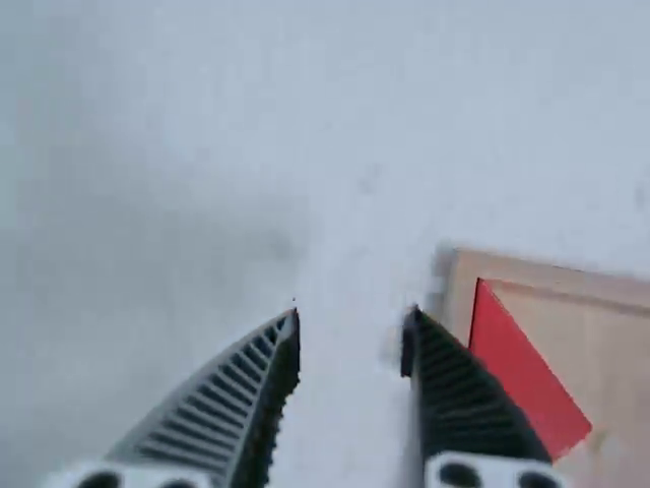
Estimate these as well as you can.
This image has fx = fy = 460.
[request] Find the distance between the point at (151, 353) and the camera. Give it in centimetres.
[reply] approximately 17 cm
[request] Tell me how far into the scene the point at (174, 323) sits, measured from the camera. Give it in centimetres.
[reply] approximately 17 cm
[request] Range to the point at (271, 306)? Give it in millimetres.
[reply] approximately 172 mm
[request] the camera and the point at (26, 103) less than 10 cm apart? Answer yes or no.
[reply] no
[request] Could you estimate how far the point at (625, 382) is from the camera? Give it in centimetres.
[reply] approximately 17 cm
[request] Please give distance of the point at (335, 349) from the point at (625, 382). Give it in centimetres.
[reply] approximately 11 cm
